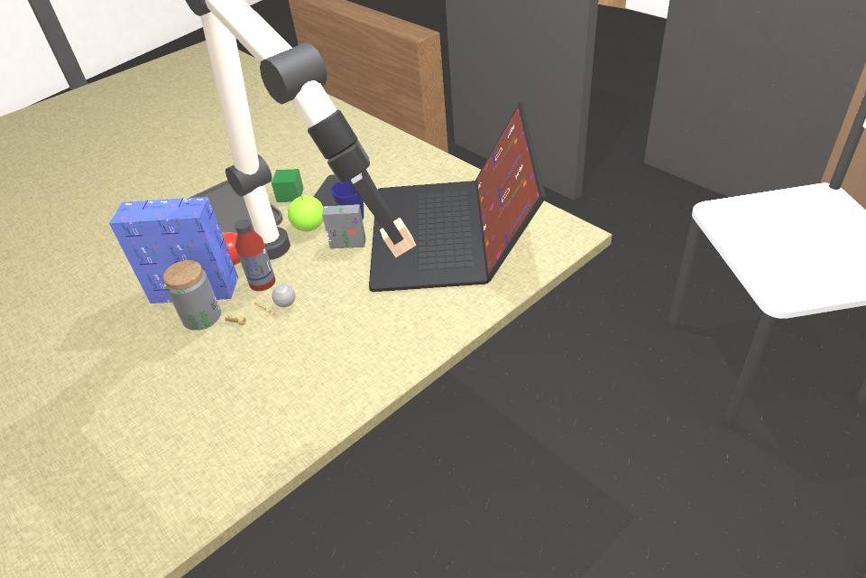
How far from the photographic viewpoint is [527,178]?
123.7cm

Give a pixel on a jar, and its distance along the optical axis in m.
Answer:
[191,294], 1.195 m

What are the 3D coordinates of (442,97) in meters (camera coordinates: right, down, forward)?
(0.034, -0.692, 2.388)

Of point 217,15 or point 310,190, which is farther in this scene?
point 310,190

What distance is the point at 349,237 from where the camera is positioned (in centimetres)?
138.9

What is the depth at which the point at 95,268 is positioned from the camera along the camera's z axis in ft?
4.68

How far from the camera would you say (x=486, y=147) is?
284.7cm

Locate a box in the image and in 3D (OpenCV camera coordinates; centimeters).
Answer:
(344, 226), at (-18.5, -13.0, 136.8)

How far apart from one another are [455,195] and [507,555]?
0.87 metres

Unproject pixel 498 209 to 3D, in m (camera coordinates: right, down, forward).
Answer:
(0.133, -0.162, 1.335)

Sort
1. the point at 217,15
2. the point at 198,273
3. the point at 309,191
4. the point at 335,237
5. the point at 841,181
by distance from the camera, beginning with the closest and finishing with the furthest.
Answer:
the point at 217,15
the point at 198,273
the point at 335,237
the point at 309,191
the point at 841,181

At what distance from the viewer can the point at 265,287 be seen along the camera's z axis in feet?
4.35

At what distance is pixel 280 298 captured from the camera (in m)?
1.26

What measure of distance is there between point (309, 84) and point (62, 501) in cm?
73.2

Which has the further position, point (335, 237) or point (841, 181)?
point (841, 181)

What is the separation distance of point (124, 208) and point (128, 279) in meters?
0.22

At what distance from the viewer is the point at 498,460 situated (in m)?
1.78

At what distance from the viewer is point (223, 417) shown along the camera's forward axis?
1101mm

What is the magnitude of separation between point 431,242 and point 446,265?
8.1 cm
